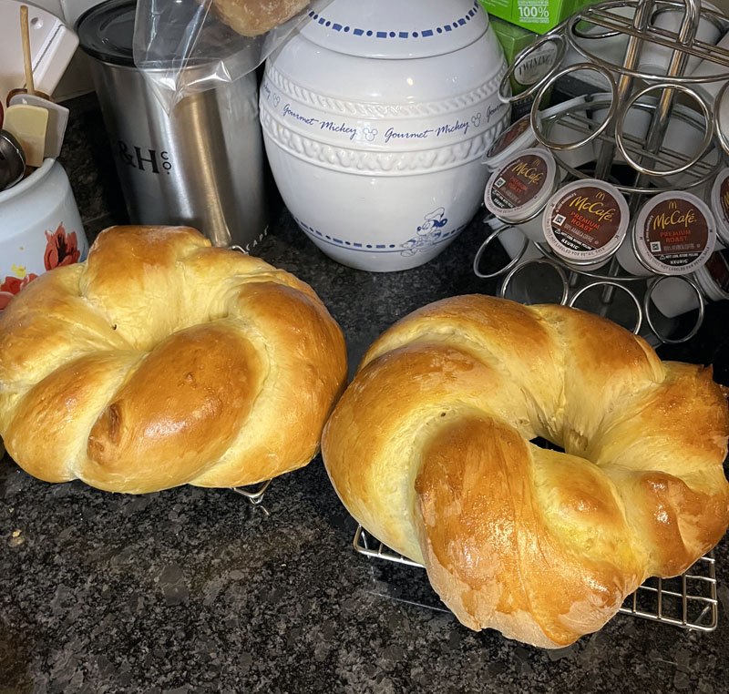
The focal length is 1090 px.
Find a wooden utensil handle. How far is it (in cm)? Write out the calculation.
Pixel: (26, 49)
Edges: (23, 5), (30, 93)
Apparent size = √((30 - 23)² + (93 - 5)²) = 88 px
Actual size ≈ 8.0 cm
Depth = focal length × actual size / apparent size = 1090 × 8.0 / 88 = 99.1 cm
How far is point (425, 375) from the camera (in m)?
0.839
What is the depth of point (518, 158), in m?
1.008
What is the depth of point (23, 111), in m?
0.971
